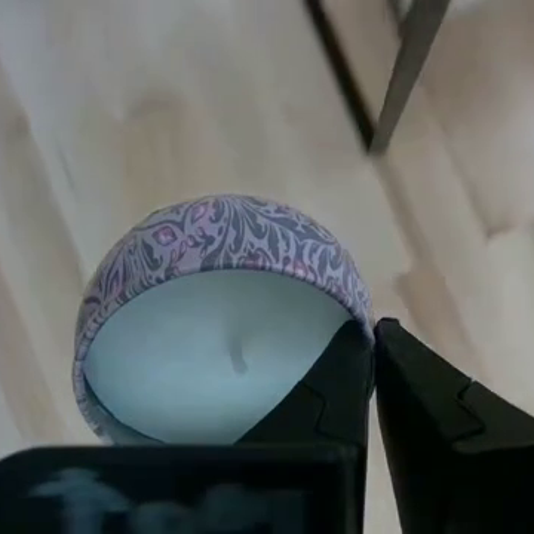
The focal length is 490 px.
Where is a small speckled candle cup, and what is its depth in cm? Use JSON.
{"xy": [226, 289], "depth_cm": 10.7}
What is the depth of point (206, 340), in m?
0.112
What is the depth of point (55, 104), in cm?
28.0
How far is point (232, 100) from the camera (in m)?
0.279
